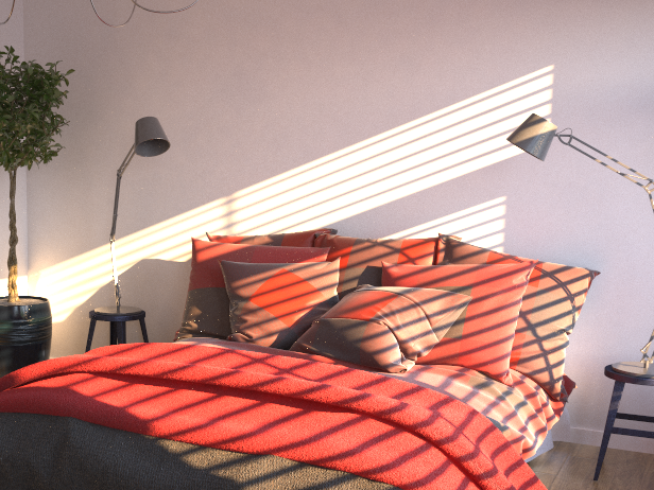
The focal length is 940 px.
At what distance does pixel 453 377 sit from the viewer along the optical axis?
3.99 meters

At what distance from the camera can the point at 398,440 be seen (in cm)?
298

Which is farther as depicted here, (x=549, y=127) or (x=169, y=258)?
(x=169, y=258)

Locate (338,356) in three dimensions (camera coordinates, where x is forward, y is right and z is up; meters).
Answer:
(4.07, 0.05, -0.49)

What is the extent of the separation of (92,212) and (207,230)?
83cm

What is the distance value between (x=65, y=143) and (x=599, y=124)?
3.19 metres

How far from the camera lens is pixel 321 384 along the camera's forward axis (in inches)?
125

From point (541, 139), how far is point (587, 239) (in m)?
0.76

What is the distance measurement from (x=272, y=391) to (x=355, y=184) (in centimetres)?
216

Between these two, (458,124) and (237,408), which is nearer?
(237,408)

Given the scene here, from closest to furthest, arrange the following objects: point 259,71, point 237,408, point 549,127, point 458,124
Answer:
point 237,408 → point 549,127 → point 458,124 → point 259,71

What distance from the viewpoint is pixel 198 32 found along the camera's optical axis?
547cm

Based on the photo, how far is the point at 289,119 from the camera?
5.29 m

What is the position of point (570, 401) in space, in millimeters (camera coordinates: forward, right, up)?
(4817, 1219, -790)

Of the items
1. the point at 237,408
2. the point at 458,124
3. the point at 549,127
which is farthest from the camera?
the point at 458,124

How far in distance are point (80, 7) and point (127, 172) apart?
106 centimetres

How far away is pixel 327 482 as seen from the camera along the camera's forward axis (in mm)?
2860

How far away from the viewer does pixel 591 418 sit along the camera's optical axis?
188 inches

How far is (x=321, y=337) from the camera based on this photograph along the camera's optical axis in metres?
4.17

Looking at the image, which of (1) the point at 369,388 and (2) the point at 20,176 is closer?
(1) the point at 369,388

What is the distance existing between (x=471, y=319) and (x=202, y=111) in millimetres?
2179

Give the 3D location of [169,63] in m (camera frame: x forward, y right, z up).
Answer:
(5.55, -0.93, 1.07)

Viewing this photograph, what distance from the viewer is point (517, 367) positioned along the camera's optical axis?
4333 millimetres
